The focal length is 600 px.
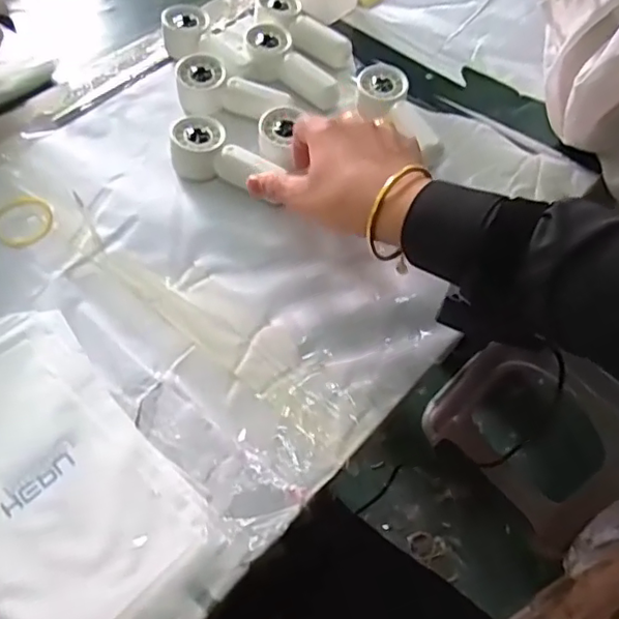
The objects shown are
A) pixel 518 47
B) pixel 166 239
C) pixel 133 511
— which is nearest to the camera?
pixel 133 511

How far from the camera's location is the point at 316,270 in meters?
0.480

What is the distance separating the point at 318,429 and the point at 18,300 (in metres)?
0.243

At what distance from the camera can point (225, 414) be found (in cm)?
40.7

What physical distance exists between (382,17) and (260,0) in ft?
0.489

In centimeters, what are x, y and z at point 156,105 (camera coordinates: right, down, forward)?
(-14.5, -19.4, 56.9)

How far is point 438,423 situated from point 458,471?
10.8 centimetres

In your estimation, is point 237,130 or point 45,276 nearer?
point 45,276

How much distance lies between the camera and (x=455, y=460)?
1147 mm

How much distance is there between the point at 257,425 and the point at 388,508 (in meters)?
0.786

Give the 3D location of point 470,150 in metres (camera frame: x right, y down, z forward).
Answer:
(0.153, -0.151, 0.571)

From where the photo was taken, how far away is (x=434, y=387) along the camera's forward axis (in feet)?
4.095

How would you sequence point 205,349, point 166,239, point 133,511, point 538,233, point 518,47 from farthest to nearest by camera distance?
1. point 518,47
2. point 166,239
3. point 205,349
4. point 133,511
5. point 538,233

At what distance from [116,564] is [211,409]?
11.0 centimetres

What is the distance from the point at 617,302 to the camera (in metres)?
0.301

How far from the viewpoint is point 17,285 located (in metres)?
0.456

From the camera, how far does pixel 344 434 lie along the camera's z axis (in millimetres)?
408

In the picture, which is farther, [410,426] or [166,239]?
[410,426]

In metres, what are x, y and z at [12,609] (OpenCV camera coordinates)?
(-0.166, 0.168, 0.335)

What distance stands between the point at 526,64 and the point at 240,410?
1.597ft

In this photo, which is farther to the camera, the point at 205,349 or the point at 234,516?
the point at 205,349

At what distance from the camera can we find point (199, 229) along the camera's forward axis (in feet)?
1.614

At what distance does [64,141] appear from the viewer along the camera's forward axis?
0.532 metres
